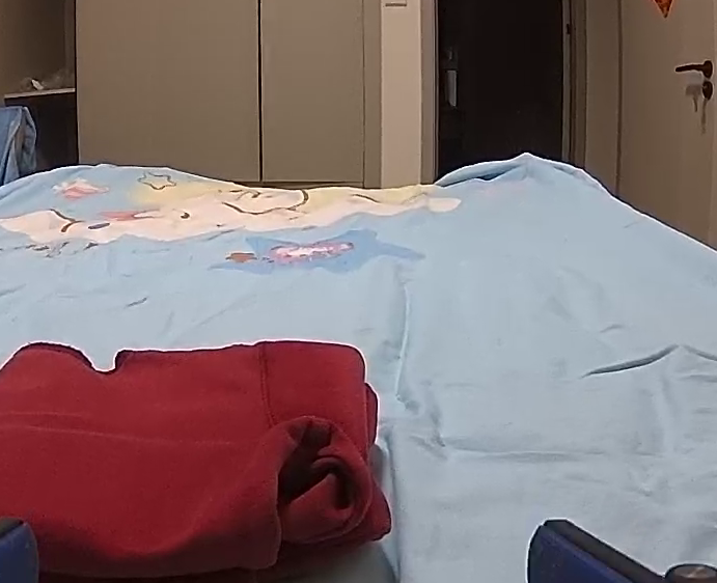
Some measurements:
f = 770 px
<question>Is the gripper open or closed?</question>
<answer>The gripper is open, with its two jaws wide apart.</answer>
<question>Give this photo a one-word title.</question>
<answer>Bedroom</answer>
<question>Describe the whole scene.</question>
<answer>A folded dark red garment lies on a light blue bed cover with a cartoon print, between the two dark blue jaws of a gripper. Behind the bed are tall greyish-beige cabinet doors, a dark doorway and a pale door with a dark handle and keys hanging from it.</answer>
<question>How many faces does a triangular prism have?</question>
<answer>A triangular prism has five faces.</answer>
<question>Tell me the distance from the viewpoint to the dark doorway at pixel <499, 37>. I need it in cm. Round it.</question>
<answer>432 cm</answer>
<question>14 cm: is point <284, 449> farther than that from the camera?</question>
<answer>yes</answer>
